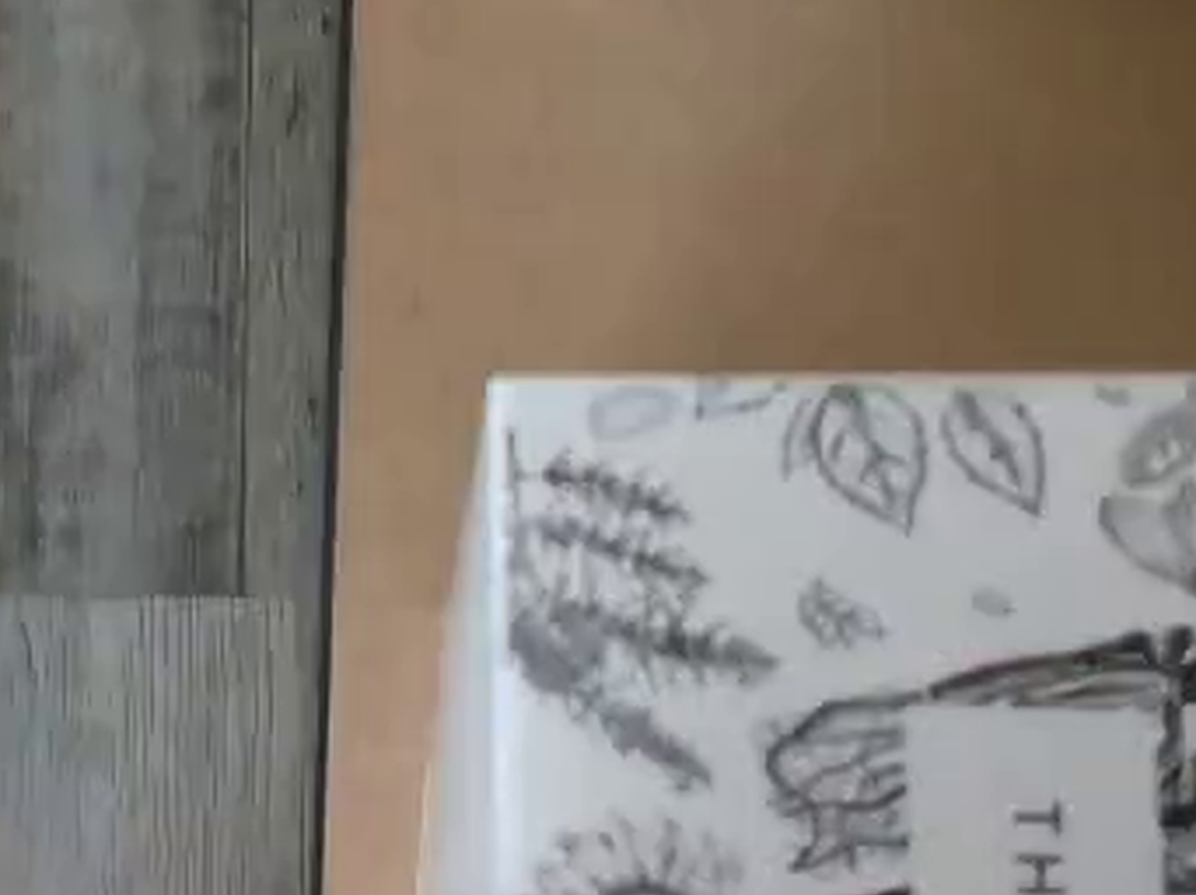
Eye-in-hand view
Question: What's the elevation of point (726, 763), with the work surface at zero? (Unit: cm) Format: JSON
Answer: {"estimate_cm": 18.2}

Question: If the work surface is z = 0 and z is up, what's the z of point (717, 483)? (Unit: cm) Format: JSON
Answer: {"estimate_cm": 18.1}

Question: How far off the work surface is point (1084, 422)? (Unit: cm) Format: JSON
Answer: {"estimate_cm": 18.1}

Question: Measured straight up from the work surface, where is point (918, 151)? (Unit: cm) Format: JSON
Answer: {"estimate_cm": 0.0}

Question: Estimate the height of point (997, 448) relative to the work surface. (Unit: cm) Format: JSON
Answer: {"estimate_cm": 18.1}

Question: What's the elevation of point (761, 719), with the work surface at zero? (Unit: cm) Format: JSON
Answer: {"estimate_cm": 18.2}

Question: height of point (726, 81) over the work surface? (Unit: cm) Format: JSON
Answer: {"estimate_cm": 0.0}

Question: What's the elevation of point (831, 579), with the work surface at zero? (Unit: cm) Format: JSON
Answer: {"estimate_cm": 18.1}

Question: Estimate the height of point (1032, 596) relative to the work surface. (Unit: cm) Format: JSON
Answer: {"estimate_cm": 18.1}

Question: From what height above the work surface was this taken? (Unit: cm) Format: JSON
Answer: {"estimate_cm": 31.2}

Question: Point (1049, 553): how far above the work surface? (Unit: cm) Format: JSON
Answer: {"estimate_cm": 18.1}

